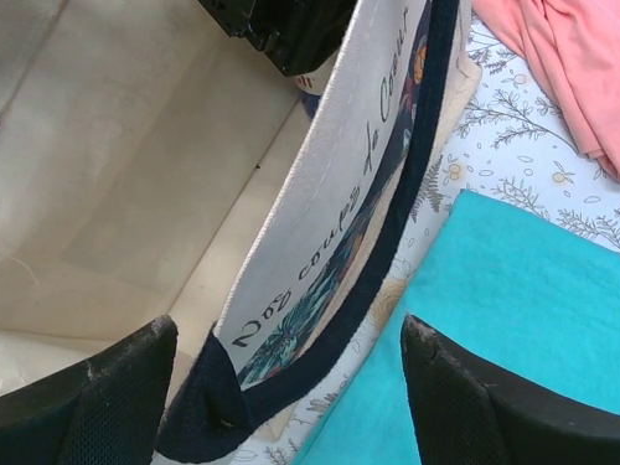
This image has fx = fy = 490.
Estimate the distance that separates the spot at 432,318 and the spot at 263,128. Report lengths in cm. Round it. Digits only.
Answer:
21
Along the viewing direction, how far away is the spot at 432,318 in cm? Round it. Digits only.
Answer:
35
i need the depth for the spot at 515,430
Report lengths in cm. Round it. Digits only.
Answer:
7
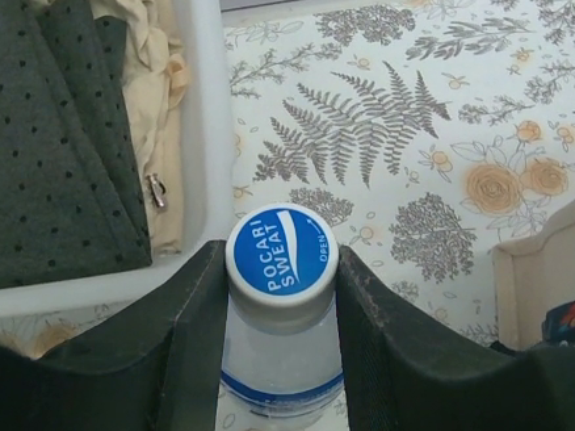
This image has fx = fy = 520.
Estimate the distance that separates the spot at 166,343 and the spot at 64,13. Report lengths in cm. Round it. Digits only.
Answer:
32
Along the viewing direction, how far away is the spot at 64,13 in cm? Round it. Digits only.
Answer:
33
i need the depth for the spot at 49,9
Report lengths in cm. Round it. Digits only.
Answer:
34
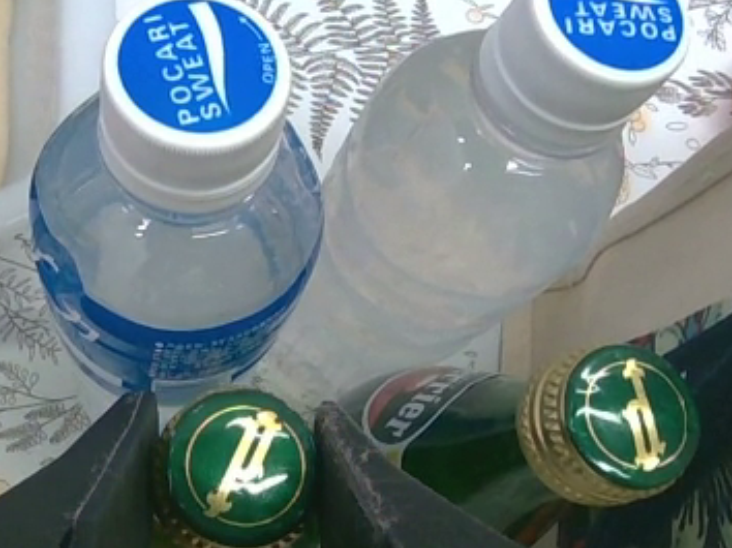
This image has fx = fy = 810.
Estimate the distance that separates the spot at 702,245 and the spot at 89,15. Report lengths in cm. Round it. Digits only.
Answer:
20
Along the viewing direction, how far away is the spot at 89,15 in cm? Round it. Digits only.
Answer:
24
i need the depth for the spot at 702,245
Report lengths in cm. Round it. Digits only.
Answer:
26
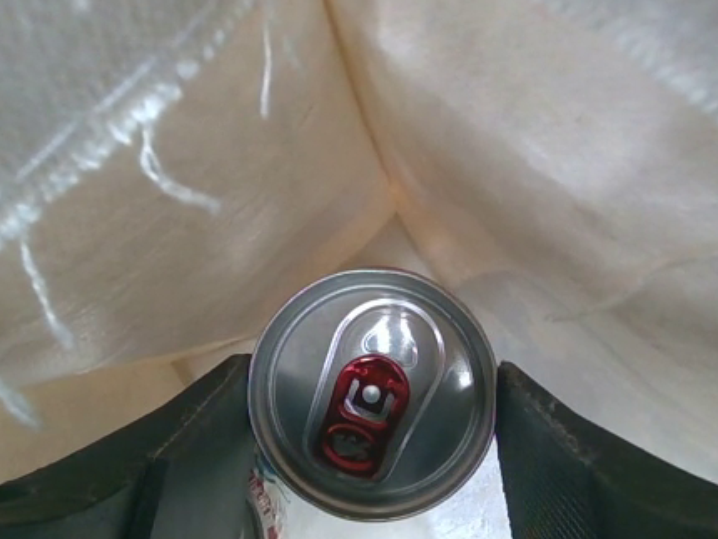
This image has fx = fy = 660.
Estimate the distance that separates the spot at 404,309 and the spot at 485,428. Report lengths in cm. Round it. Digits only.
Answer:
3
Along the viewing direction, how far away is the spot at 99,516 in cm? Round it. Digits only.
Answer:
7
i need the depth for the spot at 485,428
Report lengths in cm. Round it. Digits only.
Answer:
13
